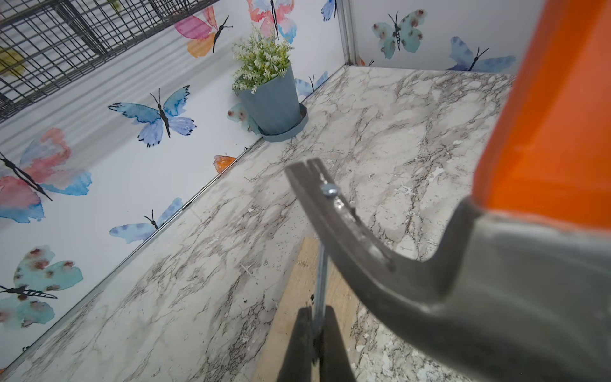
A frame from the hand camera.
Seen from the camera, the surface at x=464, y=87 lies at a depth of 450 mm.
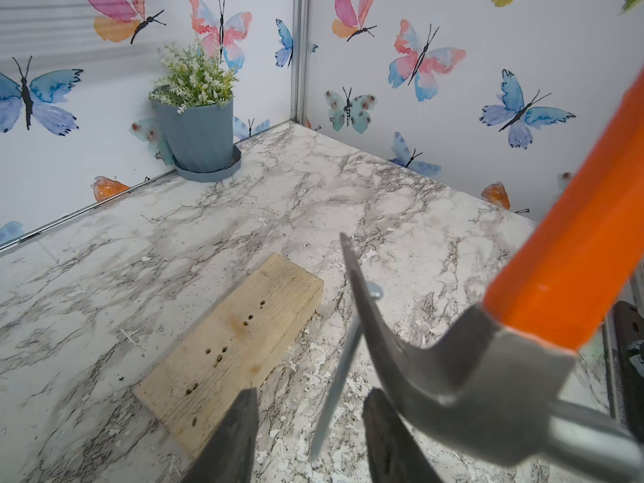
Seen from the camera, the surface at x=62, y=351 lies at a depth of 273 mm.
